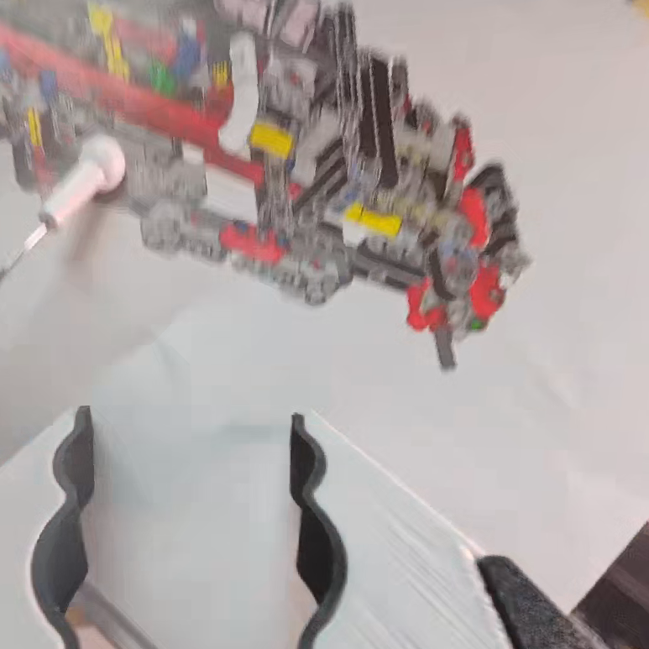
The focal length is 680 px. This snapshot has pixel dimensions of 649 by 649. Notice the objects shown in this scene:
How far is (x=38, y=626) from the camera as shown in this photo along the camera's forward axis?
0.070 metres

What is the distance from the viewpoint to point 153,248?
15.9 centimetres

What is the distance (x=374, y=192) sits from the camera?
6.74 inches

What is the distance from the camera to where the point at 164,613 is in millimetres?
137

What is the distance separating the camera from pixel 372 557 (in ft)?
0.300

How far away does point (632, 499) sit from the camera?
16.5cm
